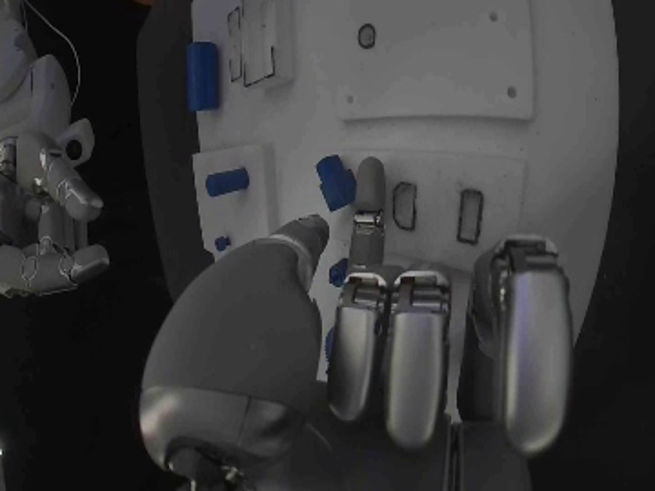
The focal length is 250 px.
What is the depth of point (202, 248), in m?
0.352
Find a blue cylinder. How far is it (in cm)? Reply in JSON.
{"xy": [202, 59], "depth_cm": 20.6}
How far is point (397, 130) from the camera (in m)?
0.135
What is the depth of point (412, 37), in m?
0.109
